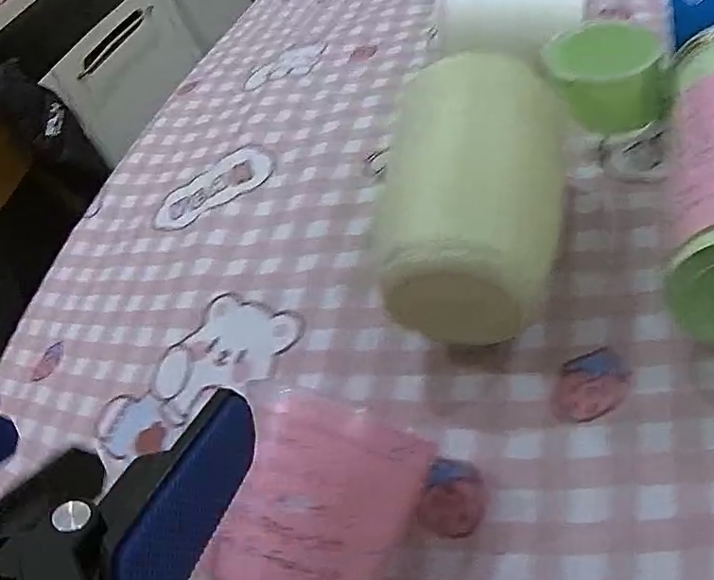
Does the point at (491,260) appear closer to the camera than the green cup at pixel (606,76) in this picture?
Yes.

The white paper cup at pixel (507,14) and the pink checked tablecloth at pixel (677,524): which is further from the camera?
The white paper cup is the more distant one.

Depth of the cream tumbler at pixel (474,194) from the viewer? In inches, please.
Around 7.8 inches.

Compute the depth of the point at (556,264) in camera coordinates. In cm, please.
Estimated at 24.6 centimeters.

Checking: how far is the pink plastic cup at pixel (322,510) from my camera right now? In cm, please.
Looks like 16.1 centimeters.

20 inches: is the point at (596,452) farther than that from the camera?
No.

